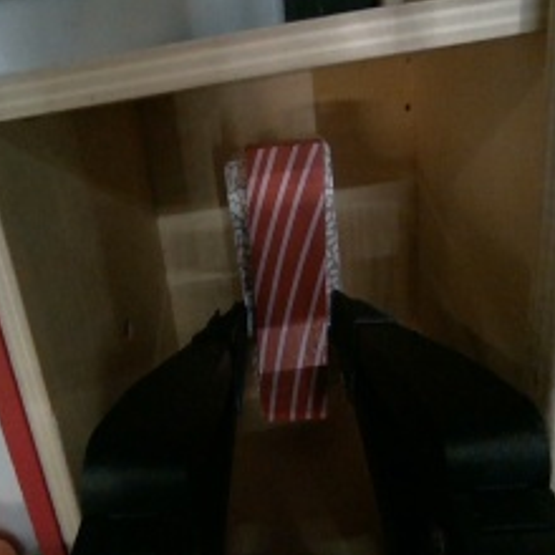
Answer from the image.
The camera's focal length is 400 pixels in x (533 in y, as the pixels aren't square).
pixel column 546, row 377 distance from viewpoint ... 7.2 cm
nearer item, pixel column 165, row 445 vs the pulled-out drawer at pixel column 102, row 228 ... pixel column 165, row 445
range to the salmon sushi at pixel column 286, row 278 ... 13.2 cm
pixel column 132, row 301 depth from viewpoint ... 13.3 cm
